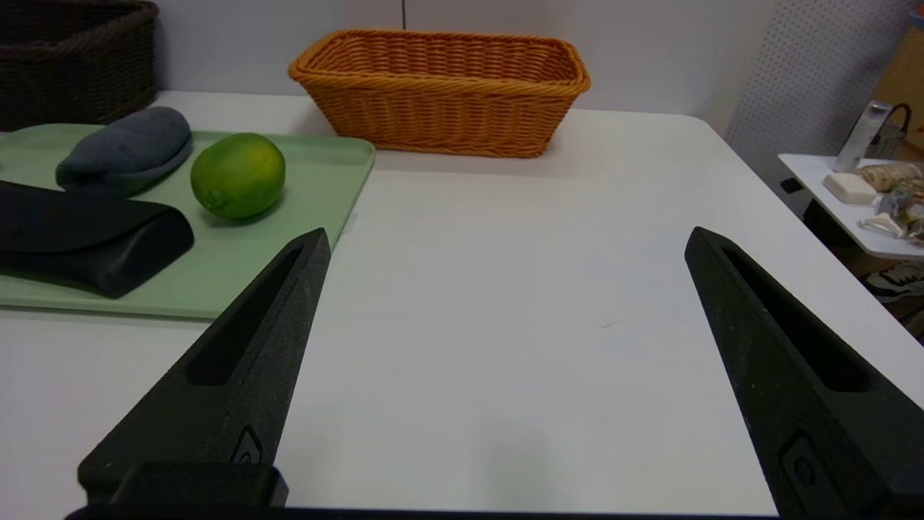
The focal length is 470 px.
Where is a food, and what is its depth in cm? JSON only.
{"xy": [239, 167], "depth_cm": 34.6}
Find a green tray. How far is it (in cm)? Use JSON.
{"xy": [190, 291], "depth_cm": 31.2}
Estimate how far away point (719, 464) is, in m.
0.230
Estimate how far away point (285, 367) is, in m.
0.091
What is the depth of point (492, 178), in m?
0.457
